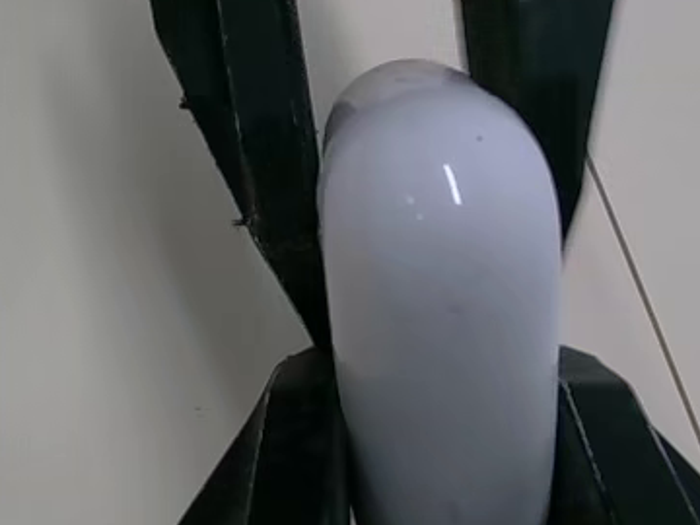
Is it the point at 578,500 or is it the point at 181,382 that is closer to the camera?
the point at 578,500

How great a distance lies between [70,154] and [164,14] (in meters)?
0.118

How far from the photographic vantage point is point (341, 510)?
2.51 inches

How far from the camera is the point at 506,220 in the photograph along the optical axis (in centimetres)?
6.3

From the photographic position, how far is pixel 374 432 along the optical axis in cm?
6.9

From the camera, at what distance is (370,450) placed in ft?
0.229

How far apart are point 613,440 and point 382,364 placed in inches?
0.86

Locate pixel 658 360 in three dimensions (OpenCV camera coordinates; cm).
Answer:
(9.6, 3.1, 23.3)

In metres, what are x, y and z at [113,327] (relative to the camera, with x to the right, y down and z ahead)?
(-0.055, 0.015, 0.176)

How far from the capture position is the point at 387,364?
6.6cm

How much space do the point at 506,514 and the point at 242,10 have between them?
60mm

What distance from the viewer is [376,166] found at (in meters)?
0.065

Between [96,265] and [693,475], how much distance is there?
149mm

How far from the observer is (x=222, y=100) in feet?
0.275

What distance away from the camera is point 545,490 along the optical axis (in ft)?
0.231

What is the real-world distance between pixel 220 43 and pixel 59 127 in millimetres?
125

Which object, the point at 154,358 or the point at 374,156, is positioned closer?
the point at 374,156

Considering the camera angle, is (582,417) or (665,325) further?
(665,325)

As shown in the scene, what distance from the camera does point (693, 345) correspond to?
0.794 ft

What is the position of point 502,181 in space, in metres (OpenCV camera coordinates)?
(0.013, -0.007, 0.064)
